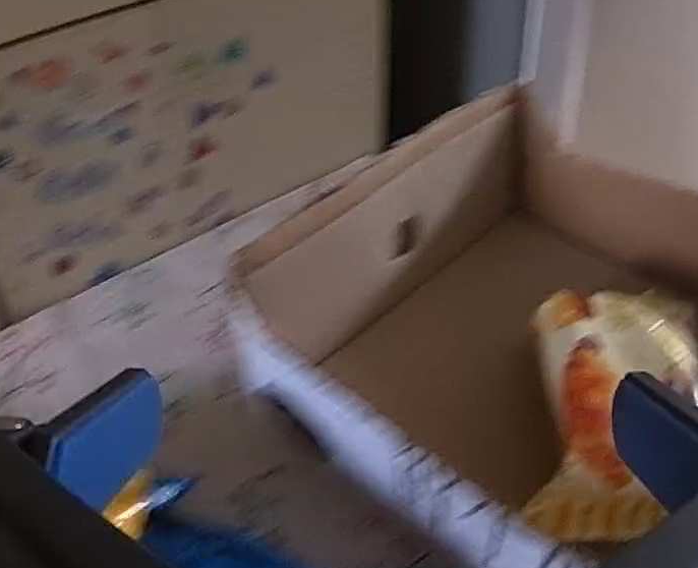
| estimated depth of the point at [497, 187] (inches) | 15.5 |
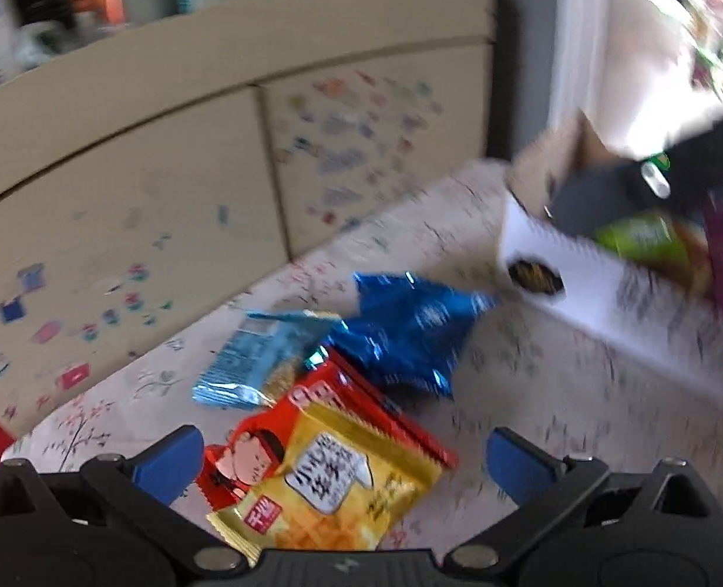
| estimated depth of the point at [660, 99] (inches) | 18.8 |
